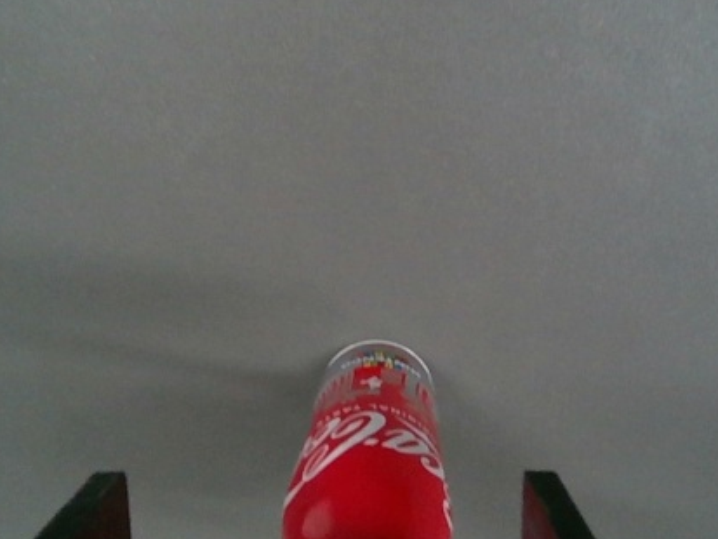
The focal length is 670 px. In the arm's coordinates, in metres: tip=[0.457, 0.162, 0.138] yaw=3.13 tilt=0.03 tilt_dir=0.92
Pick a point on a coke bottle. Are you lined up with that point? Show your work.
Coke bottle: at (365, 505)
Where the gripper would land: (348, 319)
Offset right in the image ~ 0.010 m
Offset up in the image ~ -0.021 m
Image right, in the arm's axes = (cos(yaw), sin(yaw)) = (cos(3.13), sin(3.13)) = (-1.000, 0.012)
Image up, in the arm's axes = (-sin(yaw), cos(yaw)) = (-0.012, -1.000)
Move = offset right * image right + offset up * image up = 0.010 * (-1.000, 0.012) + (-0.021) * (-0.012, -1.000) = (-0.010, 0.021) m
New position = tip + move = (0.457, 0.162) + (-0.010, 0.021) = (0.447, 0.183) m
Length of the move = sqrt((-0.010)**2 + 0.021**2) = 0.023 m
Lined up (within 0.02 m)? 0.023 >= 0.02, so no
